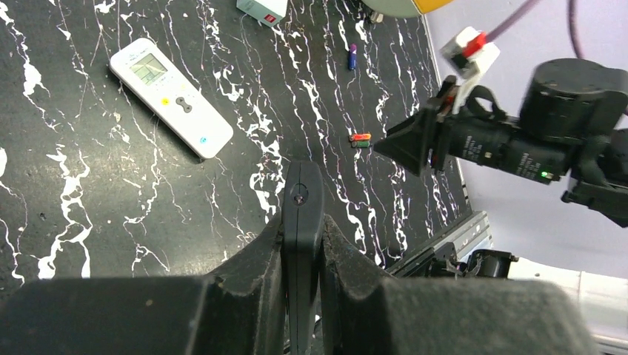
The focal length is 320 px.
Q: What's the grasp width for the remote located at 144,69, in cm? Tell me briefly.
A: 4.8 centimeters wide.
Q: Quick one: depth of the remote located at 144,69, in cm? Tell me briefly.
A: Maybe 31.0 centimeters.
Q: Find the distance between the green battery located at 358,144 and the camera. (in cm) Tell me briefly.
A: Estimated at 52.3 centimeters.
